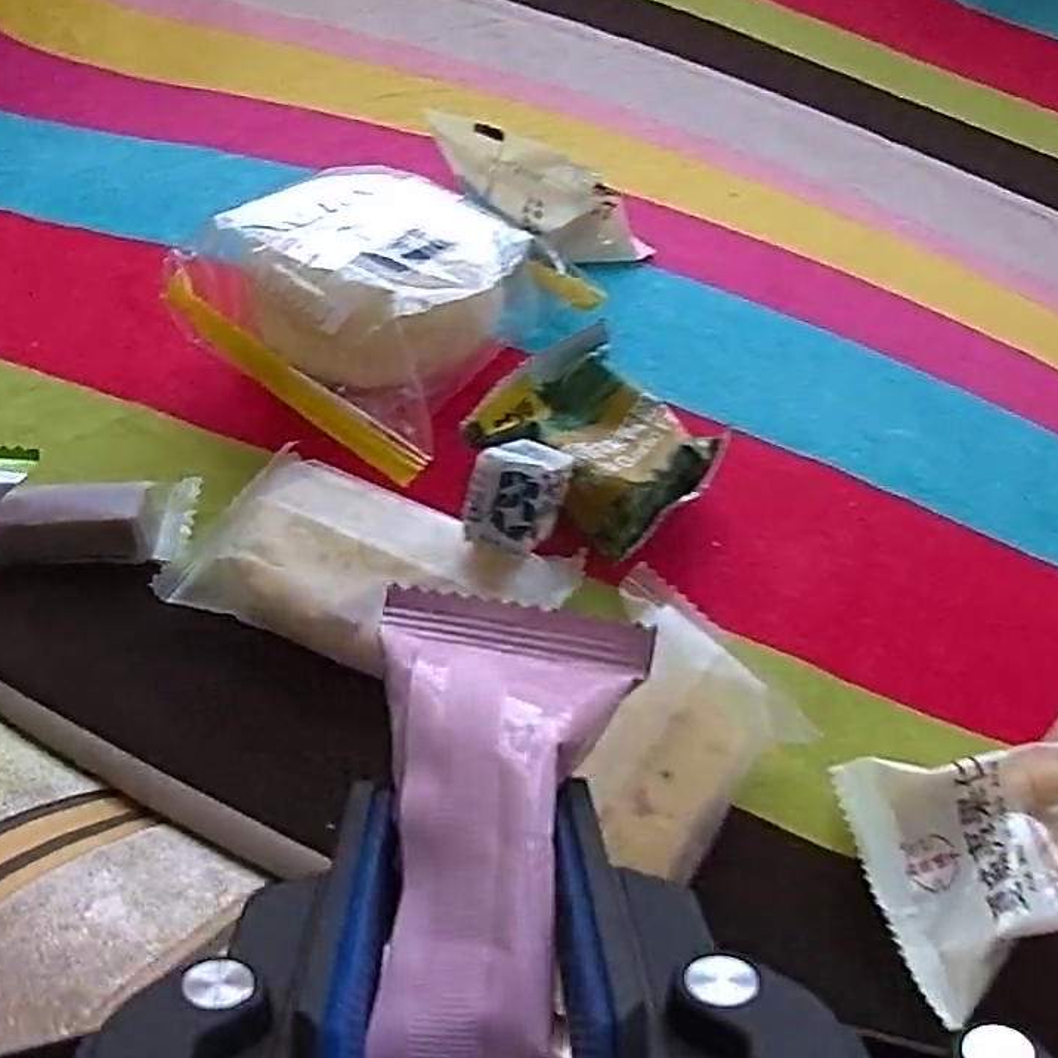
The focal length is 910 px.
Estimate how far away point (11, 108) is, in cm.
33.4
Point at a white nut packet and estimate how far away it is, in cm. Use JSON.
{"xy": [1017, 826], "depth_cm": 17.2}
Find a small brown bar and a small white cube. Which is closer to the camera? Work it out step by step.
Small brown bar: pixel (73, 522), depth ≈ 20.4 cm
Small white cube: pixel (513, 494), depth ≈ 18.3 cm
Depths: 18.3 < 20.4
Answer: small white cube
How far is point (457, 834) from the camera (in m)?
0.10
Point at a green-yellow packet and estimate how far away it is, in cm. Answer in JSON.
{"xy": [609, 449], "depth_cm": 22.0}
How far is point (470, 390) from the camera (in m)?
0.24
